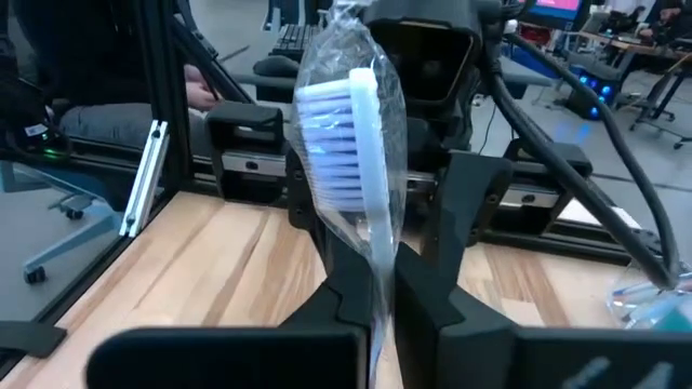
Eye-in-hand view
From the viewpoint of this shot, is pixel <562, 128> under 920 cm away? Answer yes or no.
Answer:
yes
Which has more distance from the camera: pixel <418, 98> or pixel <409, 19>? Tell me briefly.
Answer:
I'd go with pixel <418, 98>.
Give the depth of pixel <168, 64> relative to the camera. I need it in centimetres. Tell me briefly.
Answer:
Its depth is about 41.7 cm.
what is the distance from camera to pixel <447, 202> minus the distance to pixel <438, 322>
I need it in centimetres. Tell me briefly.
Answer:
Around 8.7 cm, I think.
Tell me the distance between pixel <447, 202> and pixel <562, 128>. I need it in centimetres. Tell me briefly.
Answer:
Close to 438.0 cm.
